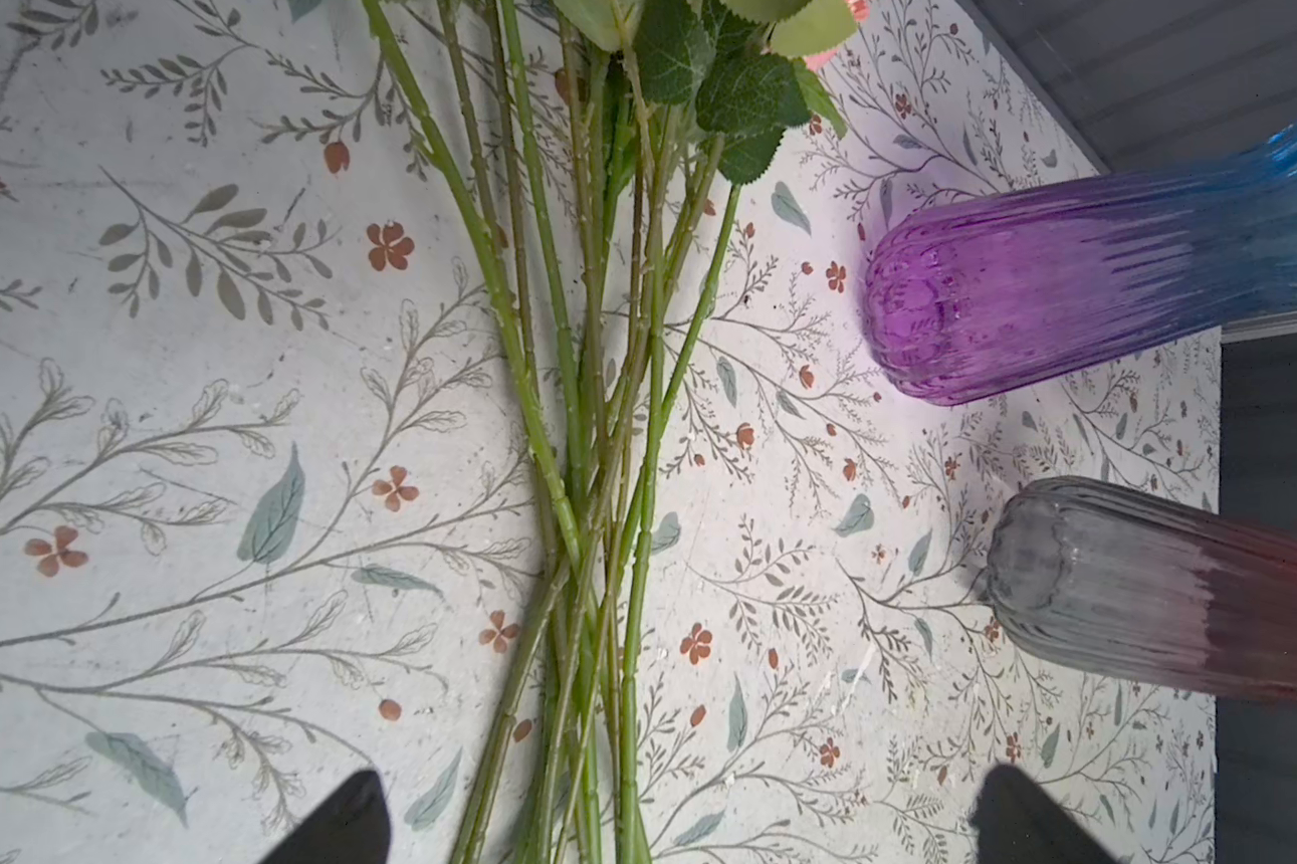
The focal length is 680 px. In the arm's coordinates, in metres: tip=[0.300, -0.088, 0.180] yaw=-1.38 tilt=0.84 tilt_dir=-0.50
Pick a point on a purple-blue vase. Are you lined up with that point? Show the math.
Purple-blue vase: at (1026, 286)
Going straight down, the gripper lands at: (385, 645)
Error right in the image ~ 0.250 m
Error up in the image ~ 0.140 m
Image right, in the arm's axes = (cos(yaw), sin(yaw)) = (cos(-1.38), sin(-1.38)) = (0.190, -0.982)
Image up, in the arm's axes = (-sin(yaw), cos(yaw)) = (0.982, 0.190)
Move = error right * image right + error up * image up = 0.250 * (0.190, -0.982) + 0.140 * (0.982, 0.190) = (0.185, -0.219) m
Goal = tip + move = (0.300, -0.088) + (0.185, -0.219) = (0.485, -0.307) m
Distance to move = sqrt(0.185**2 + (-0.219)**2) = 0.287 m
Lined up (within 0.02 m)? 0.287 >= 0.02, so no
